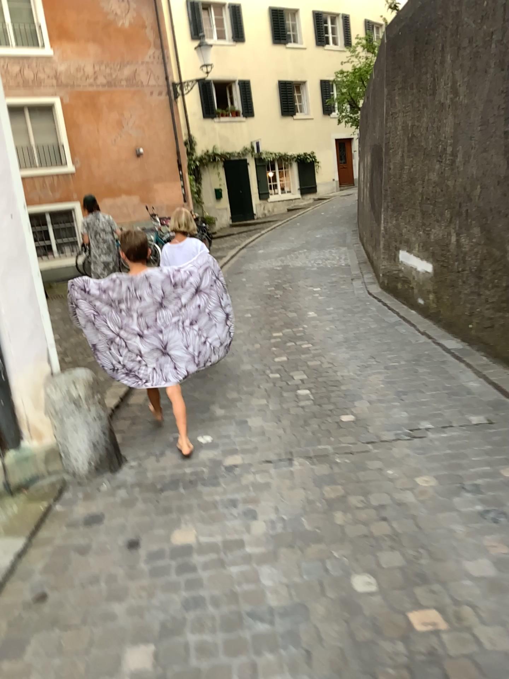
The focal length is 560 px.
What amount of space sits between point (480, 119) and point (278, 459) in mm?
2770

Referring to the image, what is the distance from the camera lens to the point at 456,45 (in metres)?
4.26

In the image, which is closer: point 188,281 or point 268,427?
point 188,281

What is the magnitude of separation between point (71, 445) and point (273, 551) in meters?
1.26

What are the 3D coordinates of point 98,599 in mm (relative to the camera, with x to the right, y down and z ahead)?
(-575, 956, 2053)

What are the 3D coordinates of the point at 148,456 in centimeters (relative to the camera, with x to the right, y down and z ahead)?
(-60, 66, 314)

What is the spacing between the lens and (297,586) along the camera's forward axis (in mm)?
2031

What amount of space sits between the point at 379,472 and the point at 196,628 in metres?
1.21

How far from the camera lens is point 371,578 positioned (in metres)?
2.04

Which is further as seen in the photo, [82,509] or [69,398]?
[69,398]

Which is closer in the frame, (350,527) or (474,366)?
(350,527)

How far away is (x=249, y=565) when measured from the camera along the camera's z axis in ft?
7.10

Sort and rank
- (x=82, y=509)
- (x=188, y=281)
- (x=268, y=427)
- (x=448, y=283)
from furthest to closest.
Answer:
(x=448, y=283)
(x=268, y=427)
(x=188, y=281)
(x=82, y=509)

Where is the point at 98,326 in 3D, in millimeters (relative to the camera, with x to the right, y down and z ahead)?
(-865, -62, 3088)

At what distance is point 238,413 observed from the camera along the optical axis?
363 centimetres

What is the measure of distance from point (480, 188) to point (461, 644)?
10.4 feet

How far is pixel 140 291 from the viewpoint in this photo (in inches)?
120

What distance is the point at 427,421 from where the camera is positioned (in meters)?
3.21

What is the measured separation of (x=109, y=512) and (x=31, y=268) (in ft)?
4.15

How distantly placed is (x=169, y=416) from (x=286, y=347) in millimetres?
1555

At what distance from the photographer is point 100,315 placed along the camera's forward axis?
10.1 feet

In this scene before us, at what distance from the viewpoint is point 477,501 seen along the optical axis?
241 centimetres

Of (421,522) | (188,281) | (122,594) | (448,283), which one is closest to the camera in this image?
(122,594)
